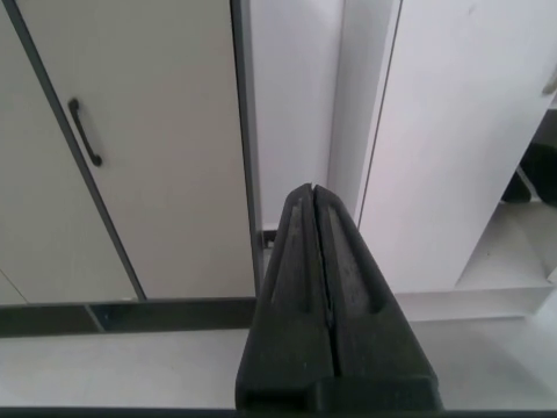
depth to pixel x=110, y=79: 44.4 centimeters.
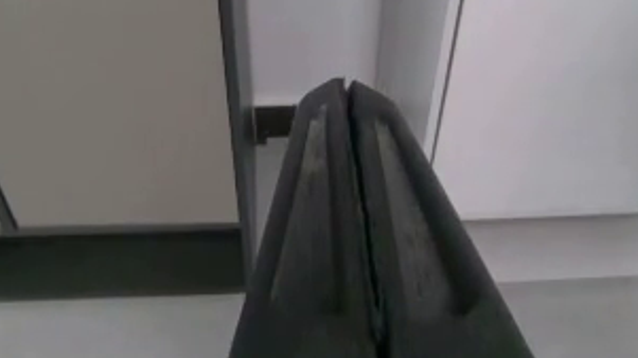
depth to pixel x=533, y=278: 79.9 centimeters.
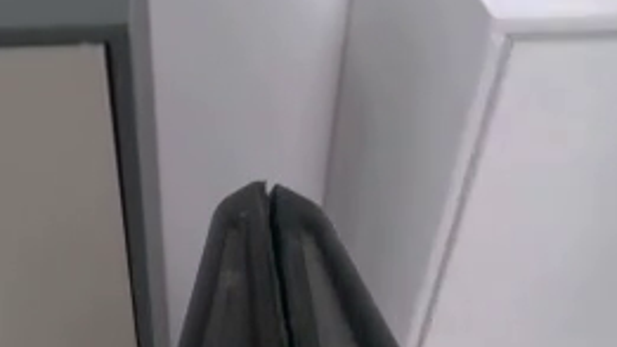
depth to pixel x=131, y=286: 43.6 centimeters.
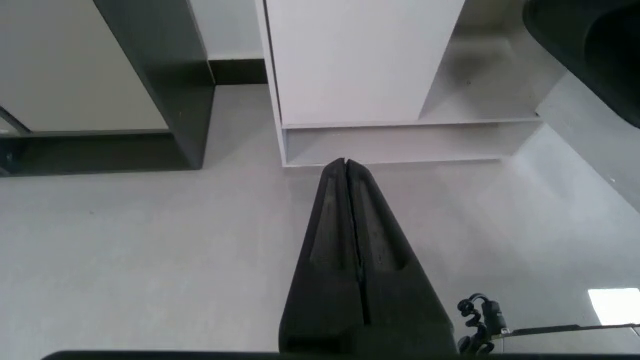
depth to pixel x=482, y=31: 63.8 centimeters.
